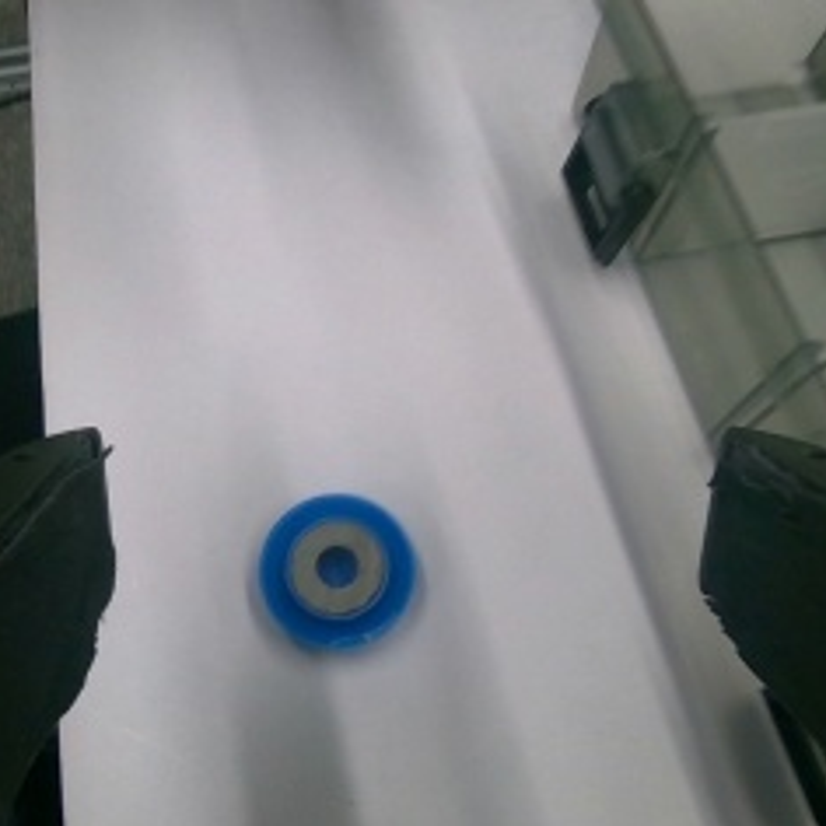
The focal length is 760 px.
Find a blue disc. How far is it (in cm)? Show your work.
Location: (337, 568)
Endpoints: (260, 572), (414, 572)
Span in pixels = 414 − 260 = 154 px
Actual span ≈ 2.8 cm
Distance = focal length × actual span ÷ span in pixels = 760 × 2.8 ÷ 154 = 13.8 cm
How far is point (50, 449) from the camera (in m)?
0.084
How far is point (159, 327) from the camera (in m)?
0.169
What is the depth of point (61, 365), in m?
0.165
